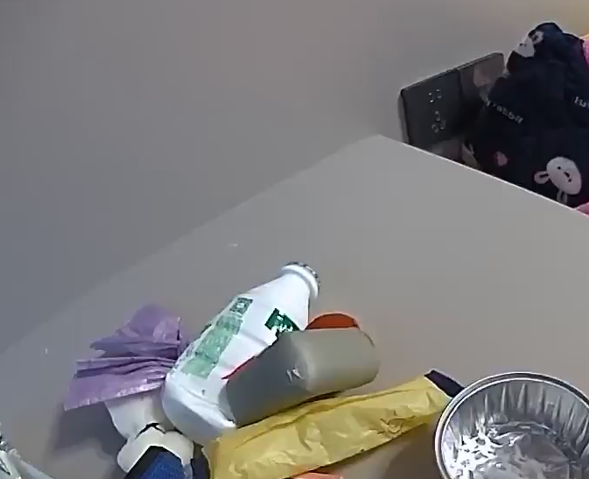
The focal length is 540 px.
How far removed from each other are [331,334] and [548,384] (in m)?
0.116

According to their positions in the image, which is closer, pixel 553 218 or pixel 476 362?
pixel 476 362

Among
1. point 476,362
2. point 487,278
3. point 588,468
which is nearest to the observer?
point 588,468

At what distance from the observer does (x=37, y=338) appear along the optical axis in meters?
0.459

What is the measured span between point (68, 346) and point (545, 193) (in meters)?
0.491

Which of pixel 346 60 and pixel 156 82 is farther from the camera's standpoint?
pixel 346 60

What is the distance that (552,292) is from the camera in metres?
0.331

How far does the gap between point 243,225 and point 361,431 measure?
0.284 m

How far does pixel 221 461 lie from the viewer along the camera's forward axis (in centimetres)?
24.5

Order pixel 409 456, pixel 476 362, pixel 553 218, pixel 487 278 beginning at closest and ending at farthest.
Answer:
pixel 409 456, pixel 476 362, pixel 487 278, pixel 553 218

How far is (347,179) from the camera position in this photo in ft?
1.735

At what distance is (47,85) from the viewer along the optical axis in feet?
1.322

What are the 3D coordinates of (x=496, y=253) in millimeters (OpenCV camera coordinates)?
(149, 9, 379)

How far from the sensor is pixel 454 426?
9.60 inches

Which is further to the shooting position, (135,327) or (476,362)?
(135,327)

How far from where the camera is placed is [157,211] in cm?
50.1

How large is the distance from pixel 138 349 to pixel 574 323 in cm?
29.6

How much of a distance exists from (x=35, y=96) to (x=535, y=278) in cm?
41.6

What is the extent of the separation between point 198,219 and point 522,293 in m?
0.318

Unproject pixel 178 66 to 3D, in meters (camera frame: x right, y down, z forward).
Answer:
(-0.108, -0.154, 0.459)

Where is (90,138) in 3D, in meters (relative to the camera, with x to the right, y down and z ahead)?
(-0.180, -0.089, 0.441)

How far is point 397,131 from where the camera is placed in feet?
2.028

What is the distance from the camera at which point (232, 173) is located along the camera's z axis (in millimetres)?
529
